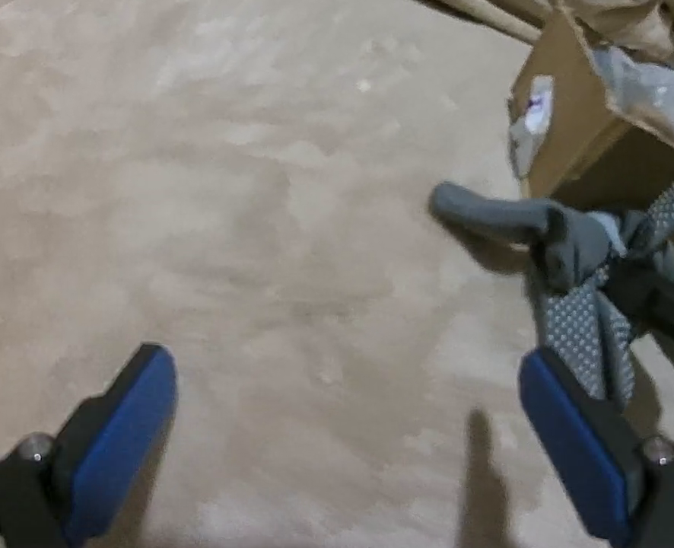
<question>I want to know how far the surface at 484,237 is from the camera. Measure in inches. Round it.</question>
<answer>Somewhere near 7 in.</answer>
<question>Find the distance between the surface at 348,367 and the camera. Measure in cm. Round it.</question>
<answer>I'd say 14 cm.</answer>
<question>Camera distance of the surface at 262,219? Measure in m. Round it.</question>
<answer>0.16 m.</answer>
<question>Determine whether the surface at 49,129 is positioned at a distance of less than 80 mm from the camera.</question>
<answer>no</answer>
